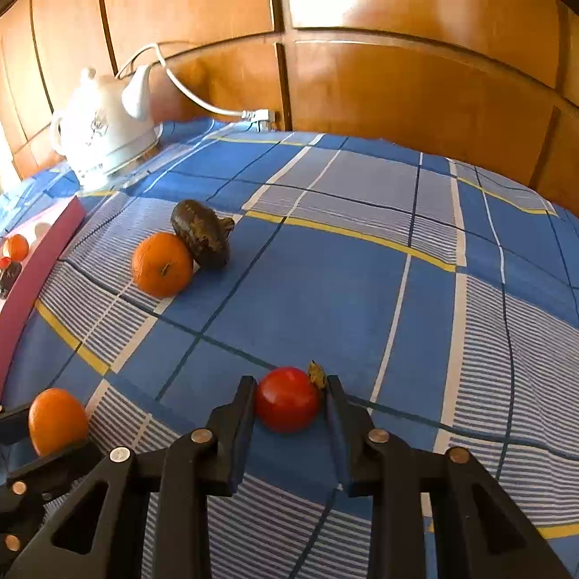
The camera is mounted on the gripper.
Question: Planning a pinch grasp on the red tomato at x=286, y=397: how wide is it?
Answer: 25 millimeters.

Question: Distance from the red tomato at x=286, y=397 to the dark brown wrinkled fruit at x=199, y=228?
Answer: 101 millimeters.

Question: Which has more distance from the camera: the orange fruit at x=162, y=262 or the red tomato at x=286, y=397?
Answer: The orange fruit.

